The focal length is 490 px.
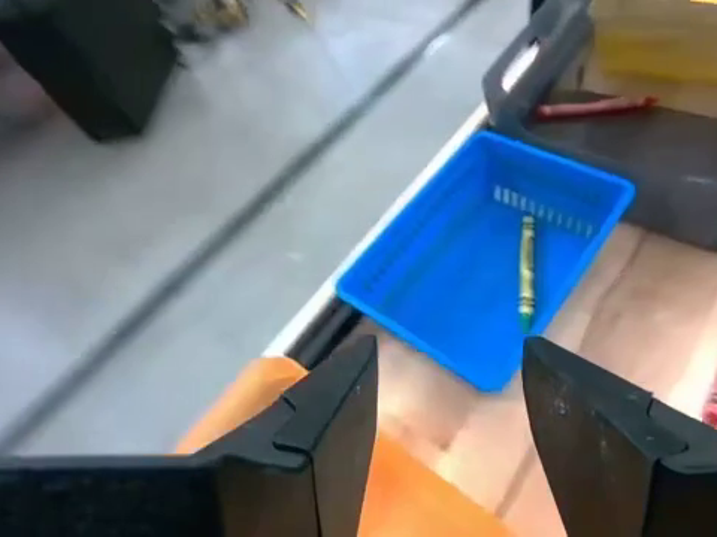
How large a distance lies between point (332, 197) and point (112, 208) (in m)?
0.883

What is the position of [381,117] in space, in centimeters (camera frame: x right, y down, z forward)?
(9.0, -55.6, 178.3)

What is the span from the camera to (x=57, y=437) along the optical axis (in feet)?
4.531

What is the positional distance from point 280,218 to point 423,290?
1.346 m

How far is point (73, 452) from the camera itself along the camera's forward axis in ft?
4.397

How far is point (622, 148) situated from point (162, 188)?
5.953ft

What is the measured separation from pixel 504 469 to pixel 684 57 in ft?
1.060

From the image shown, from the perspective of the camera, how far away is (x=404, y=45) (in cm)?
201.9

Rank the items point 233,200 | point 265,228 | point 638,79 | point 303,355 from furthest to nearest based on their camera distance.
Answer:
1. point 233,200
2. point 265,228
3. point 638,79
4. point 303,355

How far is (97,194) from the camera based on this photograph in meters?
1.982

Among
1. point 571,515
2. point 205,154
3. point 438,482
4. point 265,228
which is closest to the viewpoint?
point 571,515

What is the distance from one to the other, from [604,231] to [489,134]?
10.5 centimetres

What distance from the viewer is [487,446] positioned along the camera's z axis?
260 millimetres

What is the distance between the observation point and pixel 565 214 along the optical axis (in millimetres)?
310

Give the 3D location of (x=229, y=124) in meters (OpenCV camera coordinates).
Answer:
(-0.515, -0.582, 2.020)

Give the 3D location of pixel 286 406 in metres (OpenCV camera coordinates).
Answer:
(-0.010, 0.020, 0.072)

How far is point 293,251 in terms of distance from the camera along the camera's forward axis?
152.4cm

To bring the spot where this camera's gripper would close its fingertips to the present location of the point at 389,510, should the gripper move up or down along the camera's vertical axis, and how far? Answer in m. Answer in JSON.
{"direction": "down", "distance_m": 0.110}

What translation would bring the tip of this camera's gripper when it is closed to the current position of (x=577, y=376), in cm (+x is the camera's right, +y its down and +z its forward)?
(1.7, -0.1, -2.8)

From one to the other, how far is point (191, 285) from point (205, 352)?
264 millimetres

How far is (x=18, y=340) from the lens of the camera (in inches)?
64.73

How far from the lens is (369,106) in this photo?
1.838 meters

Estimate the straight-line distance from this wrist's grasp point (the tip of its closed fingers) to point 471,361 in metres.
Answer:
0.188

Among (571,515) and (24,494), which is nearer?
(24,494)

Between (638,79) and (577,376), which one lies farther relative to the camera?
(638,79)

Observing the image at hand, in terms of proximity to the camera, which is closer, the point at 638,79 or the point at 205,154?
the point at 638,79

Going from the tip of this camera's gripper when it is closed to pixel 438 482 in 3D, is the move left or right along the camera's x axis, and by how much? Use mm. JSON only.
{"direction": "right", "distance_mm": 21}
